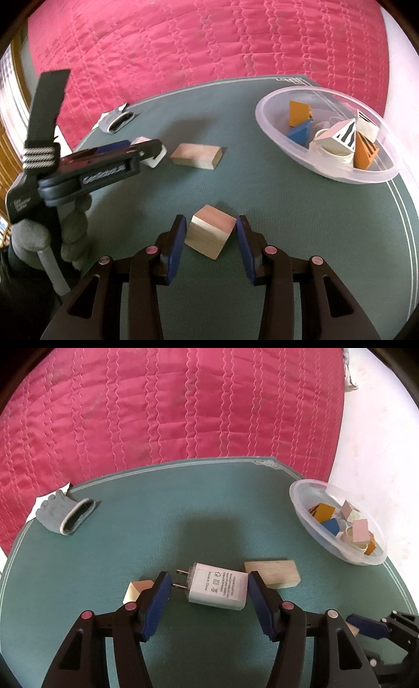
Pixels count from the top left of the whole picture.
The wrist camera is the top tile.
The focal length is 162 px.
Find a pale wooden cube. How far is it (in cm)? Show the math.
Position in the image: (210, 235)
Endpoints: (190, 221), (227, 240)
Span in the image = sqrt((227 - 190)^2 + (240 - 221)^2) = 42 px
True span: about 2.9 cm
Depth = focal length * true span / span in the image = 162 * 2.9 / 42 = 11.2 cm
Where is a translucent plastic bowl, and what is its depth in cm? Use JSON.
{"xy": [264, 123], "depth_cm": 16.7}
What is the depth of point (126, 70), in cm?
42.5
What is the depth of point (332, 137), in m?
0.111
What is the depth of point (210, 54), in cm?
39.2
